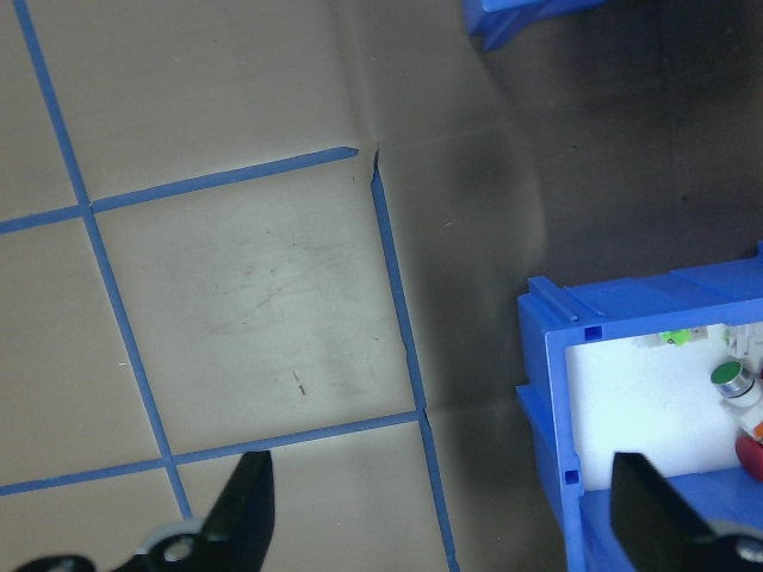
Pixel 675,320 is 13.6 cm above the table.
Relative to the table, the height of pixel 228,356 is 0.0 cm.
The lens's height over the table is 45.4 cm.
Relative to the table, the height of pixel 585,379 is 2.3 cm.
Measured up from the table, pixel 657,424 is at 2.5 cm.
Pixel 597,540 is 9.4 cm above the table.
